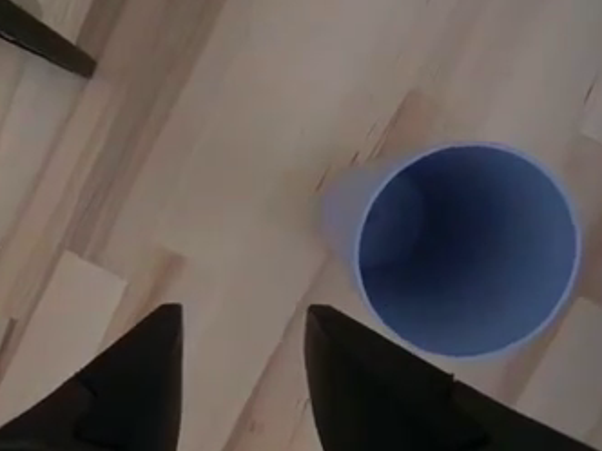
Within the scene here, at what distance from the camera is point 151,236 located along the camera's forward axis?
32.4 cm

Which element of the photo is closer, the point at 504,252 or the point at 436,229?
the point at 504,252

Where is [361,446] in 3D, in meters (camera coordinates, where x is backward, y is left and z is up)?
(-0.084, -0.008, -0.031)

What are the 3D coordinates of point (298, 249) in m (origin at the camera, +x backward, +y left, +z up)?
(-0.336, 0.003, -0.013)

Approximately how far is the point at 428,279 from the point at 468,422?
0.777 ft

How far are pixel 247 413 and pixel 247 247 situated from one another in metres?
0.099

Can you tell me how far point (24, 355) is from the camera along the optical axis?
32.2 cm

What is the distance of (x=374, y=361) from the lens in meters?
0.083

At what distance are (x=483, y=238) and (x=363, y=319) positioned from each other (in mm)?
96

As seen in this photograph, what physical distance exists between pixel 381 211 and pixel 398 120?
5.0 centimetres

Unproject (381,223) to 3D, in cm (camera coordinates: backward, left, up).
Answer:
(-33.9, -4.3, 0.1)

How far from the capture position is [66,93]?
0.310m

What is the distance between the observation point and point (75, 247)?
0.319m

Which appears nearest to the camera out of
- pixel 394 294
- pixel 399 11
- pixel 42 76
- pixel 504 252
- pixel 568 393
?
pixel 504 252

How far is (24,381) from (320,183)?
0.208m

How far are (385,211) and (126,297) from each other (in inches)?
6.07

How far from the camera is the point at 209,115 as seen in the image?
0.321 meters

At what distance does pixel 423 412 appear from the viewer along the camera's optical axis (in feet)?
0.227

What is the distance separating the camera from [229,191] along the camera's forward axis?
0.327 m

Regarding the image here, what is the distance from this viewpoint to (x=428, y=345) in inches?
8.57

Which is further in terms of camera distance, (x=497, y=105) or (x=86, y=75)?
(x=497, y=105)

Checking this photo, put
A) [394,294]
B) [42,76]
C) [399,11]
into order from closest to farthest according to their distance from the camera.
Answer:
[394,294] < [42,76] < [399,11]

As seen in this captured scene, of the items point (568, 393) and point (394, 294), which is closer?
point (394, 294)
